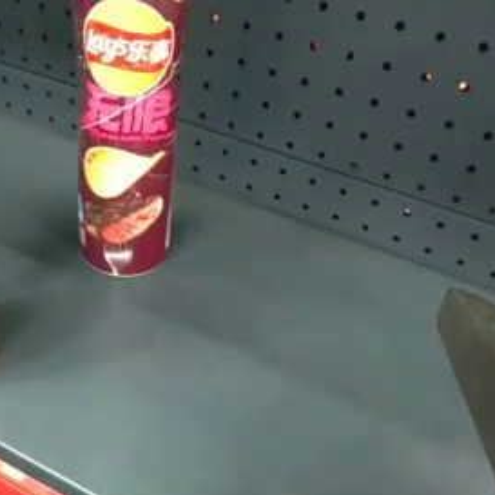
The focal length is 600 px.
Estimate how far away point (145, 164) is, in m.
0.360
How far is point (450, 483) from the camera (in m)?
0.329
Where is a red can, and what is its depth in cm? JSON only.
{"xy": [131, 29], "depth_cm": 30.0}
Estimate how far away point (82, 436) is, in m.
0.332
